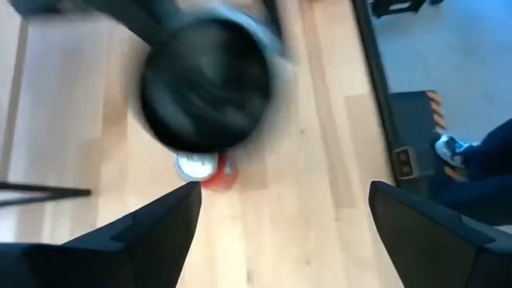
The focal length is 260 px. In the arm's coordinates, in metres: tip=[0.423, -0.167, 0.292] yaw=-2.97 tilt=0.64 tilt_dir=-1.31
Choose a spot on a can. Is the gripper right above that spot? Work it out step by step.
Can: pixel (206, 168)
Where the gripper would land: (278, 214)
Error right in the picture ~ -0.081 m
Error up in the picture ~ 0.048 m
Picture right, in the arm's axes = (cos(yaw), sin(yaw)) = (cos(-2.97), sin(-2.97)) = (-0.985, -0.171)
Picture up, in the arm's axes = (-sin(yaw), cos(yaw)) = (0.171, -0.985)
Move = error right * picture right + error up * picture up = -0.081 * (-0.985, -0.171) + 0.048 * (0.171, -0.985) = (0.088, -0.033) m
Target = tip + move = (0.423, -0.167) + (0.088, -0.033) = (0.511, -0.200) m
Length of the move = sqrt(0.088**2 + (-0.033)**2) = 0.094 m
Lined up (within 0.02 m)? 0.094 >= 0.02, so no
